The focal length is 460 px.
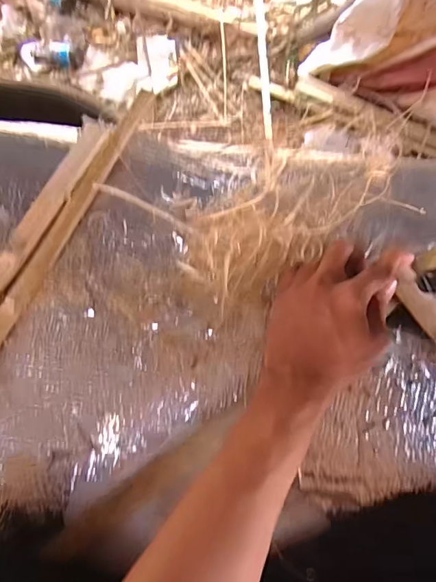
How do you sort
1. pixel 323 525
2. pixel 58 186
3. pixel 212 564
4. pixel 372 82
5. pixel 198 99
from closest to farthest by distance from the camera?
pixel 212 564
pixel 323 525
pixel 58 186
pixel 372 82
pixel 198 99

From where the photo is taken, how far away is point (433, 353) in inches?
16.45

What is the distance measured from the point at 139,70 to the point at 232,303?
3.411 feet

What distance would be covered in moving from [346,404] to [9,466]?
308 mm

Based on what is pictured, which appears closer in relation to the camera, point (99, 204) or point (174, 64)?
point (99, 204)

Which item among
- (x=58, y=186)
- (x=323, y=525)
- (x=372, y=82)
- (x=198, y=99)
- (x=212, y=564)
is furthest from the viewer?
(x=198, y=99)

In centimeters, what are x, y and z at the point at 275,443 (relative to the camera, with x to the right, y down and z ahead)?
(4.1, 10.8, 32.4)

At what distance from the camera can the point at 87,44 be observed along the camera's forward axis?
1.243m

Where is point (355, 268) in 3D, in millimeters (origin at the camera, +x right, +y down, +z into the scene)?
(130, -21, 434)

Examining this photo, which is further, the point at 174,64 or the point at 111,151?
the point at 174,64

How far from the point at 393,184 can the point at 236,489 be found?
343mm

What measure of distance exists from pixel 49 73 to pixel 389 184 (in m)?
1.125

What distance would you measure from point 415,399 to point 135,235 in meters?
0.303

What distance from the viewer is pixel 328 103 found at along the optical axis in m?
1.084

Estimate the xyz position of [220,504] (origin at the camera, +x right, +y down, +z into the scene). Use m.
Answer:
(0.002, 0.137, 0.295)

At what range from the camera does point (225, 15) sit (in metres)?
1.209

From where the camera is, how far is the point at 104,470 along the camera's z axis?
1.344 feet

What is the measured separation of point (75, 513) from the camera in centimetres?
40.5

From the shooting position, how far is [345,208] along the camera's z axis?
17.61 inches

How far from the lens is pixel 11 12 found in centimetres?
126.8

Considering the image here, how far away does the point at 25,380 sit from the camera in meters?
0.421

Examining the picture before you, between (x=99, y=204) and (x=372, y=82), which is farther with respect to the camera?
(x=372, y=82)

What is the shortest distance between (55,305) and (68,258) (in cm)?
4.7
